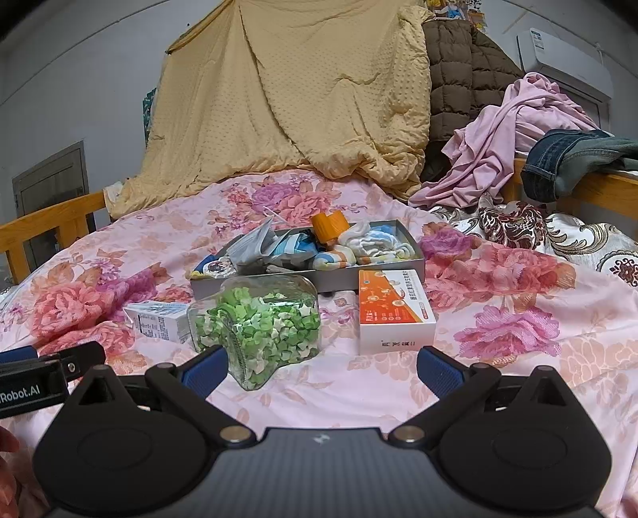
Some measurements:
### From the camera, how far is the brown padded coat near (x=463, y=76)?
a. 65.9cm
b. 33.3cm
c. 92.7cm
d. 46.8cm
a

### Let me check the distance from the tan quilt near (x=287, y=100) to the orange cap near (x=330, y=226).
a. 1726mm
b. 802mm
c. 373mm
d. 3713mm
b

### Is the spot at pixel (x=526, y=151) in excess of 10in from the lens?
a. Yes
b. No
a

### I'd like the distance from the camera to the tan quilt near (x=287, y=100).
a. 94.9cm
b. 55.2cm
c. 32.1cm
a

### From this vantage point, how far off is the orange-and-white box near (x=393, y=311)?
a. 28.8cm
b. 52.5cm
a

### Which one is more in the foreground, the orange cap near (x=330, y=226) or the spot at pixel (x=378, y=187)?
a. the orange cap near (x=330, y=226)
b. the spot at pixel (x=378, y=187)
a

